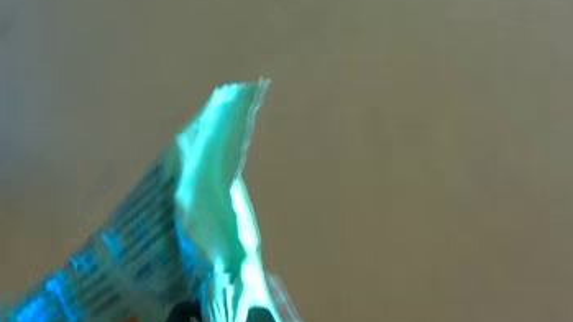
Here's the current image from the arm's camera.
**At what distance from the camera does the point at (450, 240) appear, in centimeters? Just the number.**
38.7

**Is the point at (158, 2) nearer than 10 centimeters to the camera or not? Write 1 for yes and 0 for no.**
0

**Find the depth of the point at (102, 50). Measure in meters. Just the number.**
0.258

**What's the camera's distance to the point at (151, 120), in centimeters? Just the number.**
28.8

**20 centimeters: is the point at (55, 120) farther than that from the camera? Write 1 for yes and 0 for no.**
1

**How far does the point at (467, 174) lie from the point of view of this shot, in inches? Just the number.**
13.8

